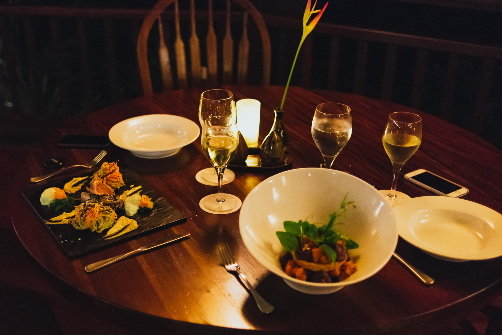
Which is further off, the appetizer on slate plate located at (97, 203) or the green herb garnish located at (315, 233)?
=> the appetizer on slate plate
The length of the black slate serving plate located at (96, 239) is what? Round it.
=> 11 inches
the depth at the silver knife located at (133, 253)? Round it.
=> 40 inches
Length of the green herb garnish located at (315, 233)? Round it.
=> 5 inches
